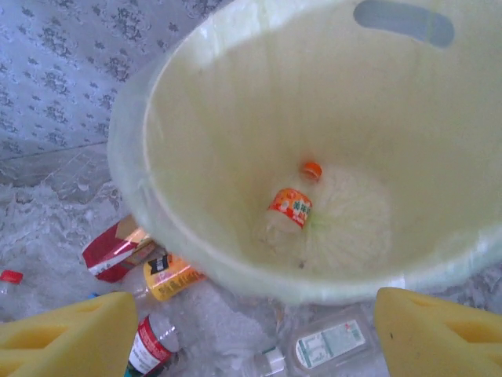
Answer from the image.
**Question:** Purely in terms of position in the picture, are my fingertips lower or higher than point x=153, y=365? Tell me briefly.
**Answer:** In the picture, the fingertips appear higher than point x=153, y=365.

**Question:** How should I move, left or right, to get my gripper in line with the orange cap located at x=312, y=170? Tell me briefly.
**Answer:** The orange cap located at x=312, y=170? right.

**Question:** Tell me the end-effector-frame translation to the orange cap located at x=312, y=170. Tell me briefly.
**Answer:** It's 9.5 cm right, 10.7 cm down and 37.5 cm forward.

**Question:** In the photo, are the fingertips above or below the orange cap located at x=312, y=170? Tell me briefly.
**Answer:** The fingertips appear below the orange cap located at x=312, y=170 in the photo.

